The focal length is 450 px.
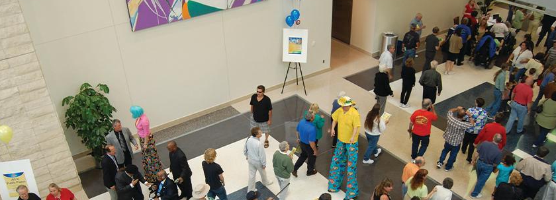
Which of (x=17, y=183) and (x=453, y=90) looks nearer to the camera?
(x=17, y=183)

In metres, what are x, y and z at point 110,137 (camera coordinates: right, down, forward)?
(-2.70, 0.61, 7.28)

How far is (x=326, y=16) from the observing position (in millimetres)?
11341

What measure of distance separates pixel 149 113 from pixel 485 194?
656 centimetres

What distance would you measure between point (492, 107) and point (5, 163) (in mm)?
9316

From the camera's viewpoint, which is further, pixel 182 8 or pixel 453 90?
pixel 453 90

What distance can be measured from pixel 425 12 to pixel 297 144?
286 inches

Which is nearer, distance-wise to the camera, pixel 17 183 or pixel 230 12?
pixel 17 183

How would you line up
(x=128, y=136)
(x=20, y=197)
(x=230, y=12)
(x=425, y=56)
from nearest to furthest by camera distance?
(x=20, y=197) < (x=128, y=136) < (x=230, y=12) < (x=425, y=56)

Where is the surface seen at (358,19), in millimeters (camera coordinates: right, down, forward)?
(2336, -2347, 13199)

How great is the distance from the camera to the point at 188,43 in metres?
9.30

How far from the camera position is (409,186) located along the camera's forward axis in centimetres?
659

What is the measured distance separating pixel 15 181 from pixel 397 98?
805 centimetres

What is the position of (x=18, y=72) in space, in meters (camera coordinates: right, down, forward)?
(-3.89, -0.41, 6.77)

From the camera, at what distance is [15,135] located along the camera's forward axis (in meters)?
7.10

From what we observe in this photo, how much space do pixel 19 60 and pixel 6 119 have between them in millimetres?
965

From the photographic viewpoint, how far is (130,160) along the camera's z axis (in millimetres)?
7832

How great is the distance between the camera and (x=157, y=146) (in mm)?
9183

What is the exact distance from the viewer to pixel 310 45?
11.5m

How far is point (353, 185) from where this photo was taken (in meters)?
7.39

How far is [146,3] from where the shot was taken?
8.38m

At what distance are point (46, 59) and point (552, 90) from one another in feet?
31.0

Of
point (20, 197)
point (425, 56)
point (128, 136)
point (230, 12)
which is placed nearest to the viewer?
point (20, 197)
